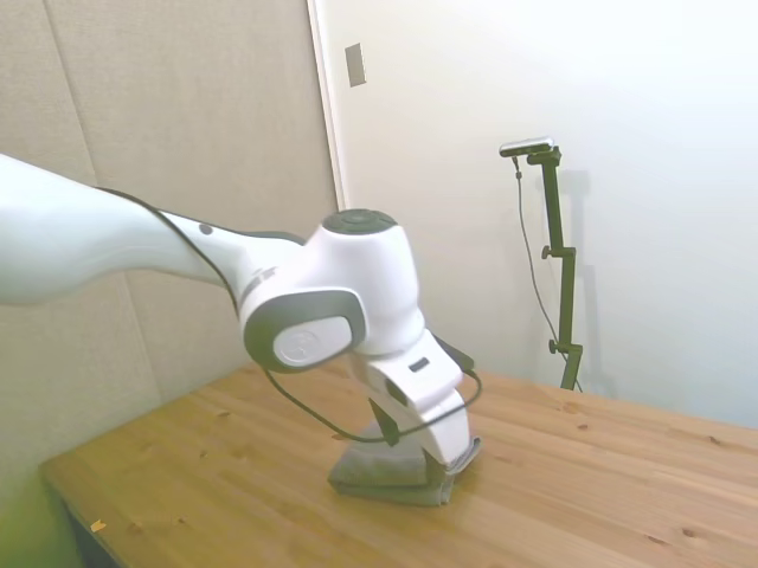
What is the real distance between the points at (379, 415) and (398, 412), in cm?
9.2
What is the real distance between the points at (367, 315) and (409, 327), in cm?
5.0
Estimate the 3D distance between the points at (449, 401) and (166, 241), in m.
0.32
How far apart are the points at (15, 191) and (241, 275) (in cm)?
20.6
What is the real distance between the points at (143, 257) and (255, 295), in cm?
11.9
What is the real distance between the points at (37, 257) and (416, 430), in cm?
37.5
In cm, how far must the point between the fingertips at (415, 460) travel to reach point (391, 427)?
5.1
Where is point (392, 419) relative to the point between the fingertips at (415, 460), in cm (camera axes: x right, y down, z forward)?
-2.9, -5.1, 1.0
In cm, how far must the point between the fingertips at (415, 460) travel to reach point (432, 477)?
6.0
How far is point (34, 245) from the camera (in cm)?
31.6
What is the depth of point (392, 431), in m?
0.62
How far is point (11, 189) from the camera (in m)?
0.31
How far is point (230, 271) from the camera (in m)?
0.49
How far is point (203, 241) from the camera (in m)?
0.47
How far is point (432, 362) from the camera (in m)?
0.46
